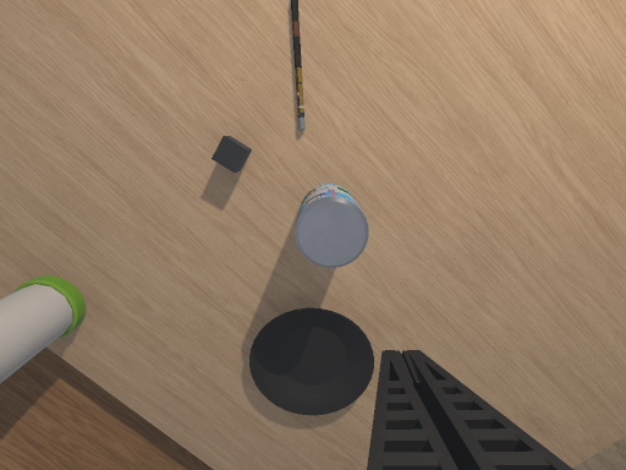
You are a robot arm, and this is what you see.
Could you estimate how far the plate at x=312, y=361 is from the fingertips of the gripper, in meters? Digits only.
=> 0.407
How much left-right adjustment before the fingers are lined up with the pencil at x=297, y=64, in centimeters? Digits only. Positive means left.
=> +4.8
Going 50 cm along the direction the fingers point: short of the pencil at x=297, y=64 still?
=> No
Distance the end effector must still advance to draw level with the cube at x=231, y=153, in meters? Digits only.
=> 0.299
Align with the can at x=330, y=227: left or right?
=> left
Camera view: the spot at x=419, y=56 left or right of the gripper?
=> right
